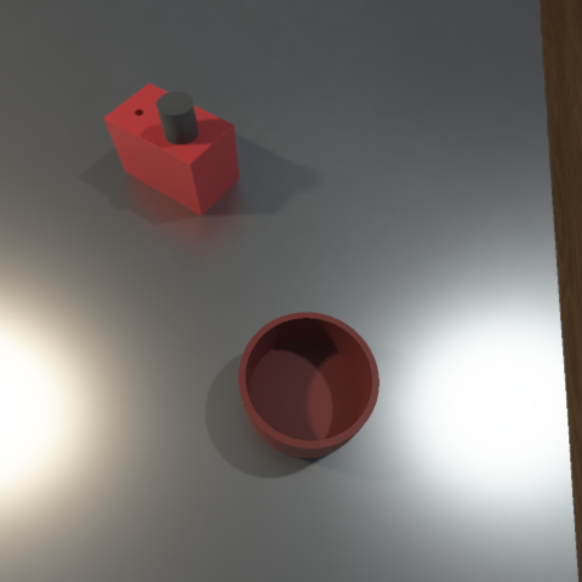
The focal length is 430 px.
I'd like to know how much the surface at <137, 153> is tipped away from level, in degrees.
90

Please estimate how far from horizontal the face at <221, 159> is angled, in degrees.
90

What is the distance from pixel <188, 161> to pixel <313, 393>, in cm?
17.0

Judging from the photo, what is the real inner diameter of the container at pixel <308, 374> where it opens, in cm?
6.9

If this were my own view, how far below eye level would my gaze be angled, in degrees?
60

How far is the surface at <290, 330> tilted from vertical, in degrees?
1

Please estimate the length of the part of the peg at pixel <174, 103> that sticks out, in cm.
2.4

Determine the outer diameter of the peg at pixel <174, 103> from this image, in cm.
2.4

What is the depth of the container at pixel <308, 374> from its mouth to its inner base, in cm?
3.1

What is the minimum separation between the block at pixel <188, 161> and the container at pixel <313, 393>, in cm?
11.8

